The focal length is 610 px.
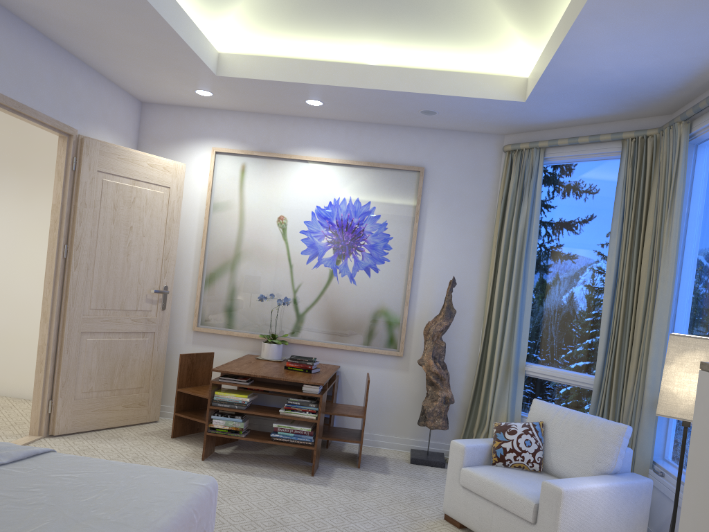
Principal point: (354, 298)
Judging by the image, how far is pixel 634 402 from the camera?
12.0 feet

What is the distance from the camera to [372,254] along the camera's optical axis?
476cm

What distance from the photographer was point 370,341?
15.7 ft

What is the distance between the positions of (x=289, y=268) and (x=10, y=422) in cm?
228

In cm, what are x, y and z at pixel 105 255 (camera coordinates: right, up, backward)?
(-173, 30, -427)

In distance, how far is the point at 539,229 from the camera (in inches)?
176

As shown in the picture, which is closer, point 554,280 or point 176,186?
point 554,280

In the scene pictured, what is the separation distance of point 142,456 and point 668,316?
328 centimetres

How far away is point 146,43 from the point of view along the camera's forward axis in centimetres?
356

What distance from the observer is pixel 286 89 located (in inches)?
162

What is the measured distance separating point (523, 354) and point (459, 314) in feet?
1.93

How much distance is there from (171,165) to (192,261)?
0.76 metres

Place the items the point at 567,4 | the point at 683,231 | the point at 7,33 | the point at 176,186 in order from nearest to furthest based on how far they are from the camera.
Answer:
the point at 567,4 < the point at 7,33 < the point at 683,231 < the point at 176,186

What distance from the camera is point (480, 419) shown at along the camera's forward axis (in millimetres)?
4557

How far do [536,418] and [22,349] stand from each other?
4.08 meters

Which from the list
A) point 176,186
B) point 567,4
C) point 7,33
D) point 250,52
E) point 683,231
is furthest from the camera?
point 176,186

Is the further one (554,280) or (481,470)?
(554,280)

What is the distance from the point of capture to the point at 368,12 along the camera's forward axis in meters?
3.73

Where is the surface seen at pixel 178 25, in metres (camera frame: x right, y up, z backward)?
(-0.96, 1.49, -3.35)

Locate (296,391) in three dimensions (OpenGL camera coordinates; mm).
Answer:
(-372, -592, -3946)

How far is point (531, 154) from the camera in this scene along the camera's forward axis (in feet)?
14.4

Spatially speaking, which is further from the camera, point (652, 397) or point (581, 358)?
point (581, 358)

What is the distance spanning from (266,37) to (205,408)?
2.67 m
